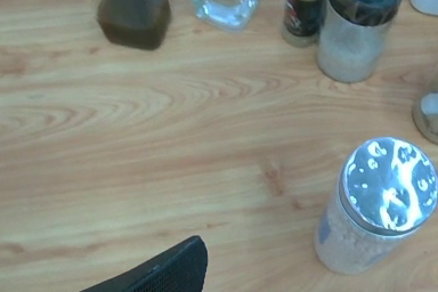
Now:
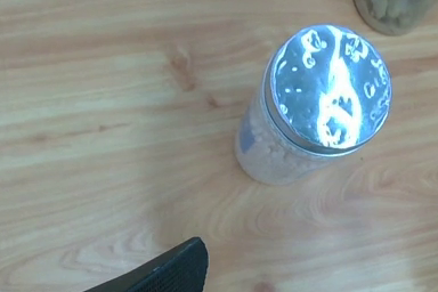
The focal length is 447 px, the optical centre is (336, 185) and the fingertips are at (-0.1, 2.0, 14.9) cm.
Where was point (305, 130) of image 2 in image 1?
[370, 216]
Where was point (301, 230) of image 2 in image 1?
out of view
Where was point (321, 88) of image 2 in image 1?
[382, 184]
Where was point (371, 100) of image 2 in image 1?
[423, 193]
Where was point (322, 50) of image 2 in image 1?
[382, 156]
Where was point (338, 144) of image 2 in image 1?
[396, 226]
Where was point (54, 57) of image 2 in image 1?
[178, 172]
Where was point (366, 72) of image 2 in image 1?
[419, 171]
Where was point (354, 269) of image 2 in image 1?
out of view
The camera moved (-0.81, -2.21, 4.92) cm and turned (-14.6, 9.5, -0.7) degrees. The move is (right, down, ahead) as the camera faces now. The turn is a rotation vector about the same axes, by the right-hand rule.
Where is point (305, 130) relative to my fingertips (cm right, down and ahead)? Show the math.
Match in image 1: (370, 216)
Lens distortion: small
Without the rotation = (370, 216) rotated by (14.6, -9.5, 0.7) degrees = (296, 101)
Disparity in y = 101 - 130 = -29 px
Pixels from centre = 101 - 185 = -84 px
Depth = (focal length · move down - pixels from centre · move ahead) / disparity = (447 · (-2.21) - (-84) · 4.92) / (-29) = (-987.87 - (-413.28)) / (-29) = -574.59 / (-29) = 19.8 cm
Right of the camera = (x - centre x) · depth / focal length = (305 - 336) · 19.8 / 447 = -1.4 cm
Down from the camera = (y - centre y) · depth / focal length = (130 - 185) · 19.8 / 447 = -2.4 cm
Offset = (right, down, depth) - fingertips = (-1.4, -2.4, 19.8) - (-0.1, 2.0, 14.9) = (-1.3, -4.4, 4.9) cm
Would closing now pinch that exact spot? no
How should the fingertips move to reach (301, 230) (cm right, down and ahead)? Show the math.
Match in image 1: out of view, so can't triangulate
Estimated depth ≈ 33.8 cm
Right of the camera = (x - centre x) · depth / focal length = (301 - 336) · 33.8 / 447 = -2.6 cm
Down from the camera = (y - centre y) · depth / focal length = (230 - 185) · 33.8 / 447 = 3.4 cm
Offset = (right, down, depth) - fingertips = (-2.6, 3.4, 33.8) - (-0.1, 2.0, 14.9) = (-2.5, 1.4, 18.9) cm
Would closing now pinch that exact spot? no
